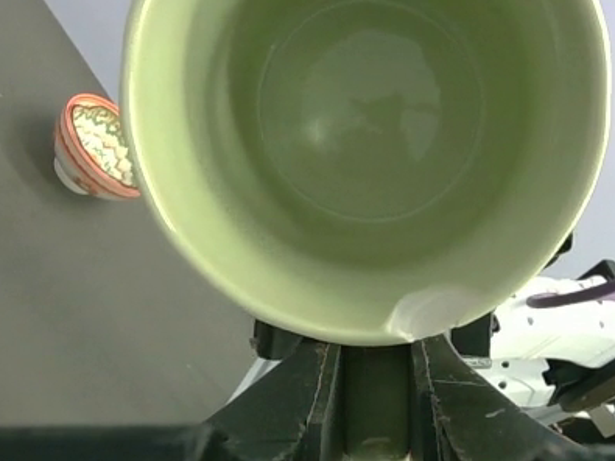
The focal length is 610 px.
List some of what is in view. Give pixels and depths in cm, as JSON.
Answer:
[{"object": "handle", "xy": [377, 418], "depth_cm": 12.3}]

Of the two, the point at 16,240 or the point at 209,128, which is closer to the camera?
the point at 209,128

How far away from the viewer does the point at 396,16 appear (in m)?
0.14

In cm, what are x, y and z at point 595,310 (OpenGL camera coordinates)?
(22.6, -6.3, -45.3)

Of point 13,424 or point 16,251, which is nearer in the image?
point 13,424

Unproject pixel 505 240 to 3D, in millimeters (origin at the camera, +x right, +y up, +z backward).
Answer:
(42, -2, -125)

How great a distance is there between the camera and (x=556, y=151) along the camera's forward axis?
0.12 m

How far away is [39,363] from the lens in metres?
0.51

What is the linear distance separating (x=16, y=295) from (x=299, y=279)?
0.45 metres

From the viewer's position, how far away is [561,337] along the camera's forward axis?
0.44 metres

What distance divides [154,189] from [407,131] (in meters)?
0.07

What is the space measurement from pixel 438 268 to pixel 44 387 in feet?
1.47

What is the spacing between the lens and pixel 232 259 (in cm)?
12.6

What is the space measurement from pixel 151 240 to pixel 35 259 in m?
0.17

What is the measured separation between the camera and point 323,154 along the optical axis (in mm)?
154

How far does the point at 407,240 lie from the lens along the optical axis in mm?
148

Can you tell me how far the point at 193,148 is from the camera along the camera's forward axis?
13.1 cm
